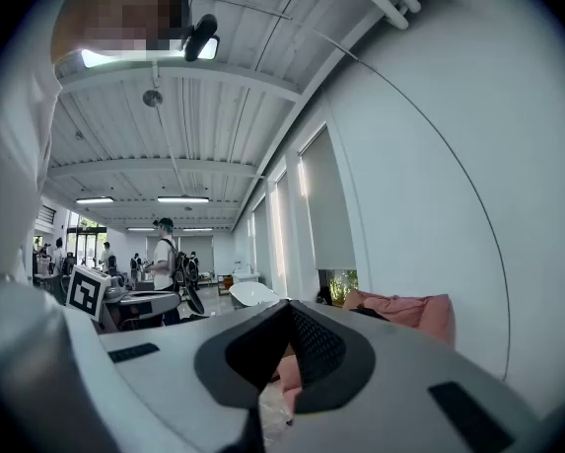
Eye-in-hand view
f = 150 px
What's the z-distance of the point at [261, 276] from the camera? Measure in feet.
12.3
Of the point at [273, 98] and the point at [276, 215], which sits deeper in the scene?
point at [276, 215]
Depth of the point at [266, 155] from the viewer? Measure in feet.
7.7
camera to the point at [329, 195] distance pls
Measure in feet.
5.1
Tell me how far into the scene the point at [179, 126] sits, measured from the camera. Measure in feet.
5.7
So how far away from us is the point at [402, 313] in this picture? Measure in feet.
1.9
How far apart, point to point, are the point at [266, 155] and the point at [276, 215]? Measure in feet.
3.6
